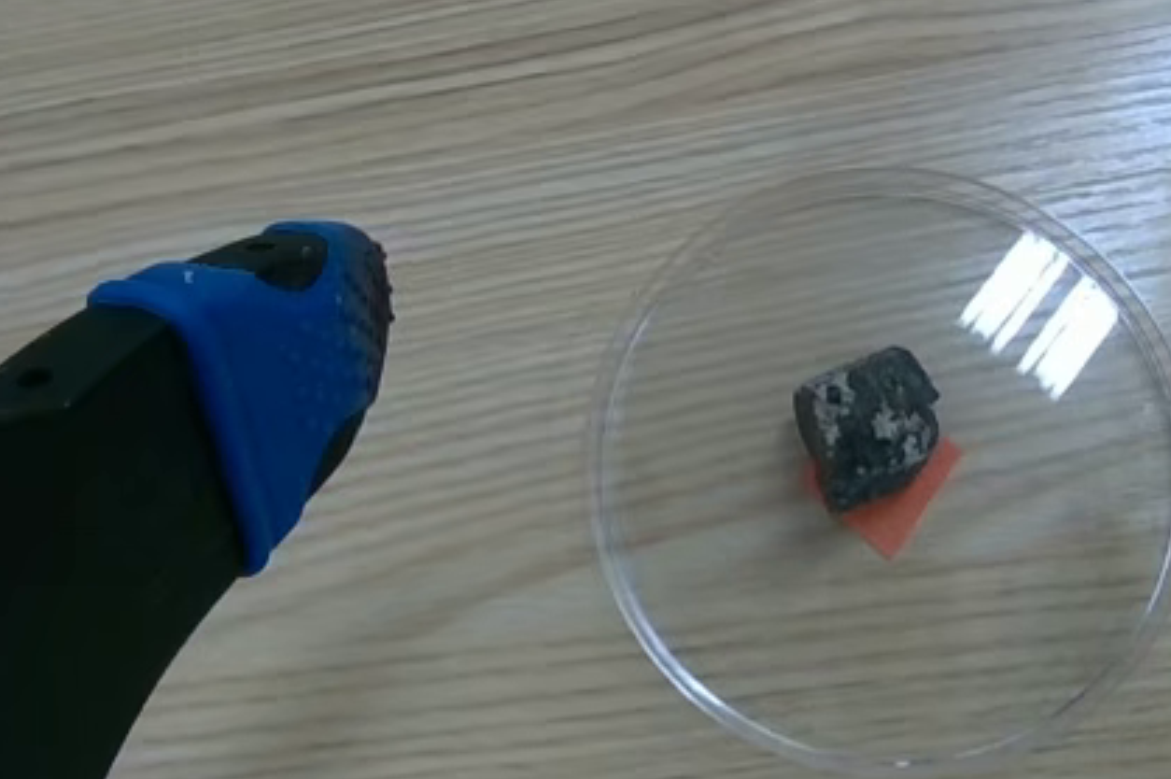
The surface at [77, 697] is 10.4 centimeters above the table.
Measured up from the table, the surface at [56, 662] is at 10.7 centimeters.
